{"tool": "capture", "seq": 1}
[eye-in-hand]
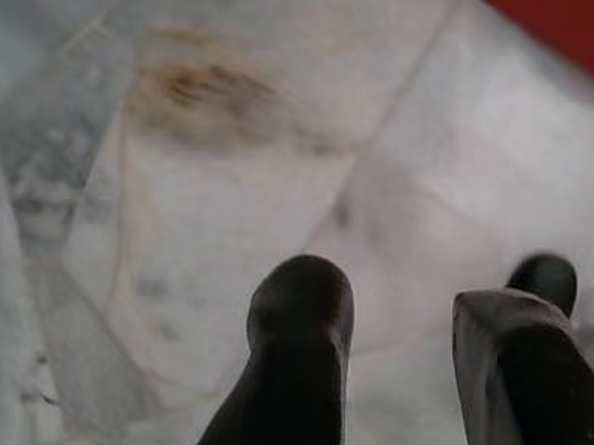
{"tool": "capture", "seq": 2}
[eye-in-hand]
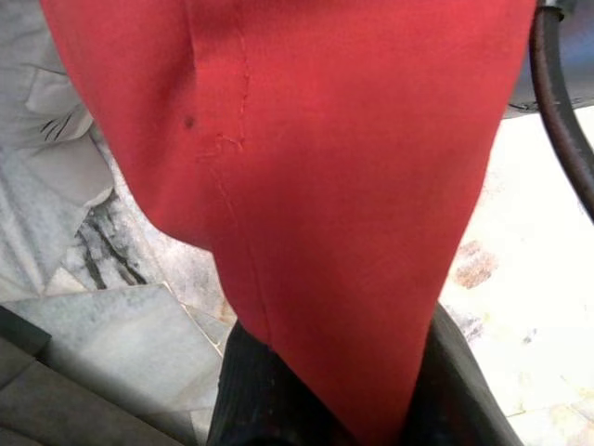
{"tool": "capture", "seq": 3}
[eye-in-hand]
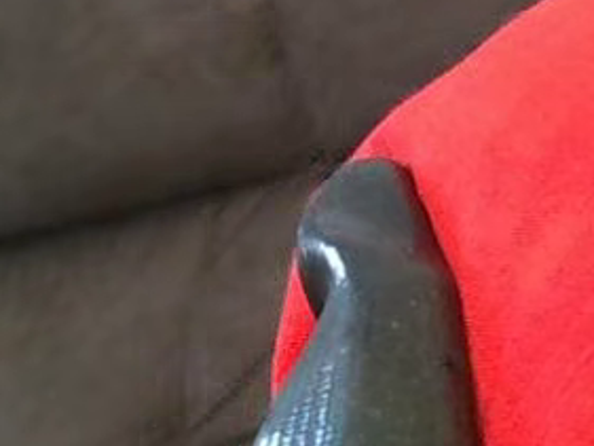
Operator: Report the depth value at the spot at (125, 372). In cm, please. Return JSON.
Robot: {"estimate_cm": 67.3}
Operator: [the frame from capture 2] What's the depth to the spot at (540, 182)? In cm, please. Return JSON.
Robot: {"estimate_cm": 66.2}
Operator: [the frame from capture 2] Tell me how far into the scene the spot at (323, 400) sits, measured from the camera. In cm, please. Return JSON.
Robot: {"estimate_cm": 6.6}
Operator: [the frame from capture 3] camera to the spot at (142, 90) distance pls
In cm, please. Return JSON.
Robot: {"estimate_cm": 59.1}
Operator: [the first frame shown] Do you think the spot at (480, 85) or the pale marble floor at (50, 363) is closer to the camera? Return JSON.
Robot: {"estimate": "spot at (480, 85)"}
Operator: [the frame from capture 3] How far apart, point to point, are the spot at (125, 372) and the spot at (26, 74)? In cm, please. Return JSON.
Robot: {"estimate_cm": 22.9}
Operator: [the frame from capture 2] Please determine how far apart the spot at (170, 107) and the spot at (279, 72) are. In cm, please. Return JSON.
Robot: {"estimate_cm": 1.9}
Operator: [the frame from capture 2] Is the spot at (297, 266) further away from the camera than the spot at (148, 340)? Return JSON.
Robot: {"estimate": false}
